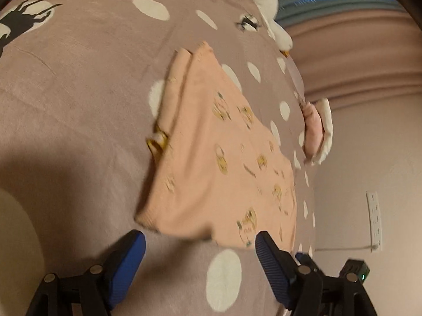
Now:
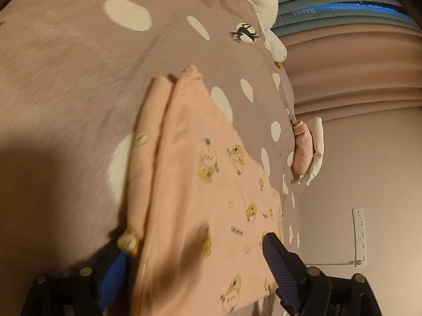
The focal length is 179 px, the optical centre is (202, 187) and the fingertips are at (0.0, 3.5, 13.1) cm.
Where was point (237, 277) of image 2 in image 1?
[252, 210]
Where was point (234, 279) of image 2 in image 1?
[249, 210]
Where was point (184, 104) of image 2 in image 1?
[200, 67]
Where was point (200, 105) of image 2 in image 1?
[213, 71]
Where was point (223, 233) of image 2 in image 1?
[237, 164]
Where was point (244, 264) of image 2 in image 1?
[258, 202]
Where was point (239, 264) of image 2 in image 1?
[253, 199]
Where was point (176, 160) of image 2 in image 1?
[196, 96]
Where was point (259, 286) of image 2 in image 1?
[274, 232]
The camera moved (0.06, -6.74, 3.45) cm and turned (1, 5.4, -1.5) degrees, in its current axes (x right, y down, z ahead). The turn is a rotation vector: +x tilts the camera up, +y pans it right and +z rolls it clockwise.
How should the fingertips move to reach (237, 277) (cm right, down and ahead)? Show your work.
In image 1: (252, 210)
Lens distortion: too large to triangulate
Estimated depth ~ 18.6 cm
Right of the camera ~ 4.0 cm
Down from the camera ~ 10.5 cm
From the fingertips = (right, down, depth) - fingertips = (4.0, 10.5, 18.6) - (0.0, 3.5, 13.1) = (4.0, 7.0, 5.5) cm
Between the fingers? no
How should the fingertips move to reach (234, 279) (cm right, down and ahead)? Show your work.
In image 1: (249, 210)
Lens distortion: too large to triangulate
Estimated depth ~ 18.0 cm
Right of the camera ~ 3.6 cm
Down from the camera ~ 10.4 cm
From the fingertips = (right, down, depth) - fingertips = (3.6, 10.4, 18.0) - (0.0, 3.5, 13.1) = (3.6, 6.9, 4.9) cm
Between the fingers? no
